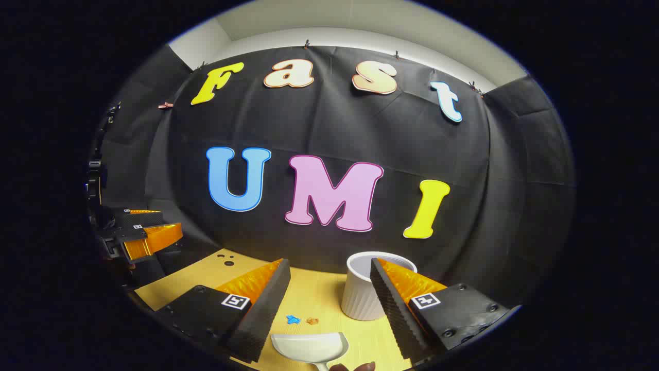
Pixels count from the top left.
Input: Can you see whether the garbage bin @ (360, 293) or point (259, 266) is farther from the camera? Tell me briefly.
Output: Looks like point (259, 266).
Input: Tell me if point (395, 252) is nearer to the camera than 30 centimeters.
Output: no
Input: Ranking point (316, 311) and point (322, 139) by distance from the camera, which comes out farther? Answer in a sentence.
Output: Point (322, 139) is deeper.
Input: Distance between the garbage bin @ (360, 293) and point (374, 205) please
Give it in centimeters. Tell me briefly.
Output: Estimated: 40.2 centimeters.
